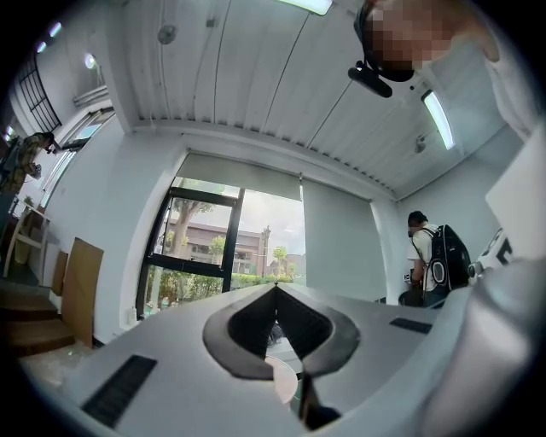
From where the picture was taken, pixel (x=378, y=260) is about 6 feet away.
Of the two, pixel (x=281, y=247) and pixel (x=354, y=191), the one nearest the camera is pixel (x=281, y=247).
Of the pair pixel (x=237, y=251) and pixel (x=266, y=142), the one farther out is pixel (x=266, y=142).
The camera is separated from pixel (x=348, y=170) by 6 feet.
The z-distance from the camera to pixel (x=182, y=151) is 5 feet.
